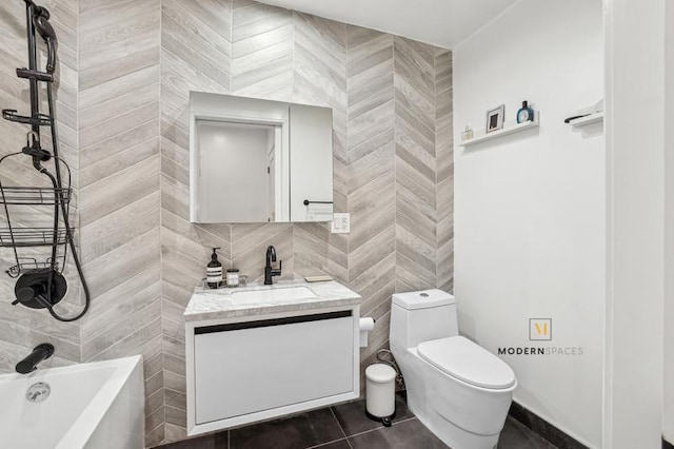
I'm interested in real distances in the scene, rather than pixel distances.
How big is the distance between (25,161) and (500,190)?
2626 millimetres

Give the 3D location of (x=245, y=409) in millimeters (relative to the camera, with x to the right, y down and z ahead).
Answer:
(-424, 861, 1440)

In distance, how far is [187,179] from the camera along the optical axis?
5.80 ft

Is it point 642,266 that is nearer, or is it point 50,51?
point 642,266

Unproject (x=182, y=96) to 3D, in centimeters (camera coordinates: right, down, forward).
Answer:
(-88, -73, 176)

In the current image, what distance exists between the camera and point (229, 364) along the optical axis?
4.62 feet

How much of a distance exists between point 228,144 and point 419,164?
1.37 meters

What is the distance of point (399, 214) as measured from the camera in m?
2.27

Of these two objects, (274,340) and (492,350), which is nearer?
(274,340)

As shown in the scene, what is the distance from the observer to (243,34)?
186cm

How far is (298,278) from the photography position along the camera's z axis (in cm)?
202

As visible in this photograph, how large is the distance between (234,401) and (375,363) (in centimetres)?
110

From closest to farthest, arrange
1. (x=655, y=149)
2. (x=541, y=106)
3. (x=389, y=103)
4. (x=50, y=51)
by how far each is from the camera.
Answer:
(x=655, y=149)
(x=50, y=51)
(x=541, y=106)
(x=389, y=103)

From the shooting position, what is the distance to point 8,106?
1.46 metres

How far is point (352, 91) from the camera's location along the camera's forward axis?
213 cm

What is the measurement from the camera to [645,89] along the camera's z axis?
0.28 meters

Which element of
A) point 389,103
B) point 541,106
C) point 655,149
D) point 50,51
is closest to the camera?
point 655,149

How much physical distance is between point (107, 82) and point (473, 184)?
2.33 m

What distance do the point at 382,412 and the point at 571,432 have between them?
101 centimetres

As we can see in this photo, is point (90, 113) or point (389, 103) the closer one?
point (90, 113)

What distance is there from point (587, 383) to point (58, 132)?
2949mm

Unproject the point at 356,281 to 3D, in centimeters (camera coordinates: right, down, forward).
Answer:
(14, 40, 217)

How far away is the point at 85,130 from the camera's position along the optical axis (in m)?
1.58
